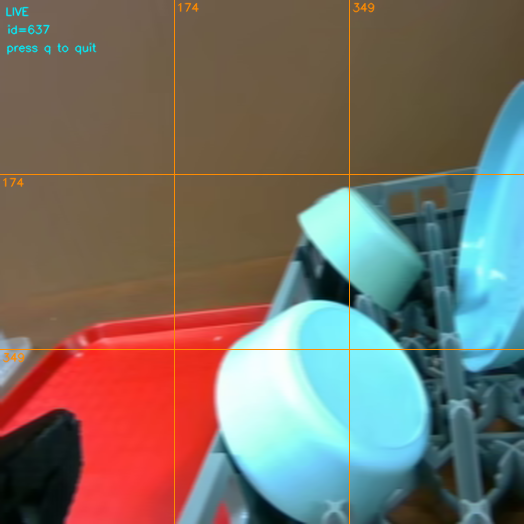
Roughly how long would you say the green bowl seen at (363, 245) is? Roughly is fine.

around 102 mm

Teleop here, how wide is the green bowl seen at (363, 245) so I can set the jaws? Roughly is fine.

Around 56 mm across.

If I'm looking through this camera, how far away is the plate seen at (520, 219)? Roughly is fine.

Somewhere near 333 mm.

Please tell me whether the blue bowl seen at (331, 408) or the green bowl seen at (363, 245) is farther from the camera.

The green bowl is further.

